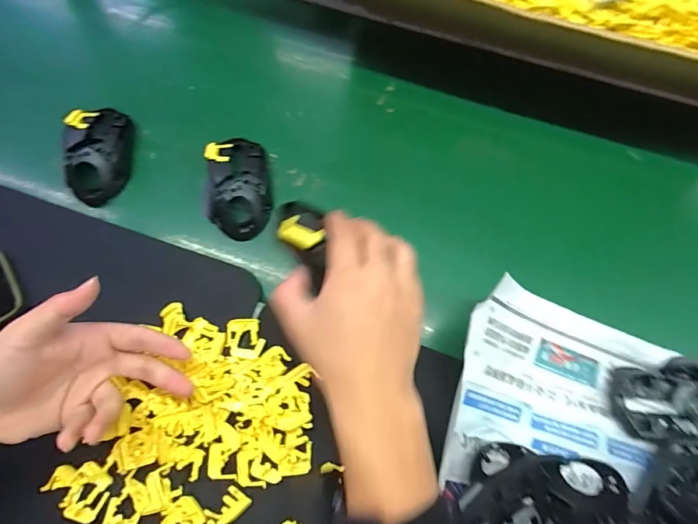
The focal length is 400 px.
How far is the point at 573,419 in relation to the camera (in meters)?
0.36

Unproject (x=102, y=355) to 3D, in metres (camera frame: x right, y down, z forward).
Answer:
(-0.192, 0.073, 0.309)

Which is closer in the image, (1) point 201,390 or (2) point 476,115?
(1) point 201,390

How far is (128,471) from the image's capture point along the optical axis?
1.113ft

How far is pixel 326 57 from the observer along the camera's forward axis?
0.52 metres

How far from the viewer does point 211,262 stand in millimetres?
410

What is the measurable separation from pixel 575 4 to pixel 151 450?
0.65m

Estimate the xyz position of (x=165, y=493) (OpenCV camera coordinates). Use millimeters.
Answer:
(-156, 196, 337)

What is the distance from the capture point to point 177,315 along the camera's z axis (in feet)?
1.23

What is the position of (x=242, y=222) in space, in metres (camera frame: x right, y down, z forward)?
(-0.111, -0.041, 0.417)

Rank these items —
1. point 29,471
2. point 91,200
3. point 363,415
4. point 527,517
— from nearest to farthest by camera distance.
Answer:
point 363,415 → point 527,517 → point 29,471 → point 91,200

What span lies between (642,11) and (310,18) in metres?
0.38

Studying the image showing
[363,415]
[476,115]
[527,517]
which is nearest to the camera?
[363,415]

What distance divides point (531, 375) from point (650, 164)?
29.3 centimetres

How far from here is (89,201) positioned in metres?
0.43

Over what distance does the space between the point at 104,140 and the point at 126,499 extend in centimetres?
35.3

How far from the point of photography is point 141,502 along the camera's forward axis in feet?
1.09

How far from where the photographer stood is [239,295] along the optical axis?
1.294 ft

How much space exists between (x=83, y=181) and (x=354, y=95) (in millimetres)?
321

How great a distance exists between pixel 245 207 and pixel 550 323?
317 millimetres

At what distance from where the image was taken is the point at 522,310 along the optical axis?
0.36 m

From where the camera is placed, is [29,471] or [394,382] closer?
[394,382]
